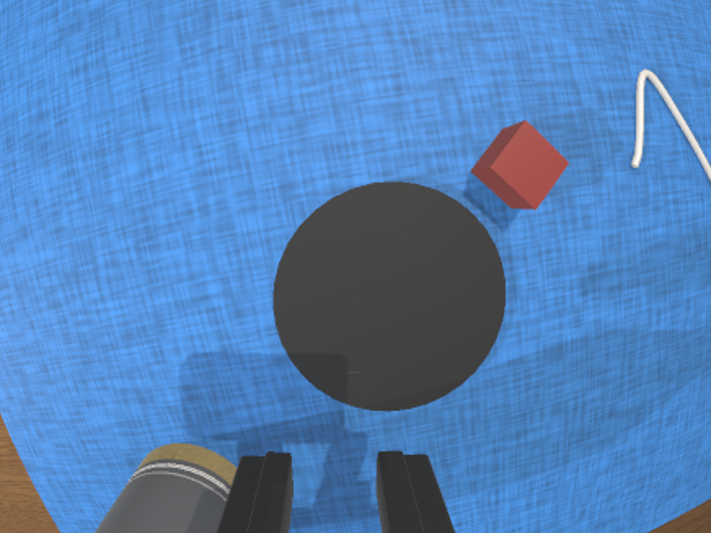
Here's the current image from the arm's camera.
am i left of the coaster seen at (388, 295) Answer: Yes
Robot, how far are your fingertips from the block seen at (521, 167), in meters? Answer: 0.127
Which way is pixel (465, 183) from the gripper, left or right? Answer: right
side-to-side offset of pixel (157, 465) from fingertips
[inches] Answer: left: 3.3
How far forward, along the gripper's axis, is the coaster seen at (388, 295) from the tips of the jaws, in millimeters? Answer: 71
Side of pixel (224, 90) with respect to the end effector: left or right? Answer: left
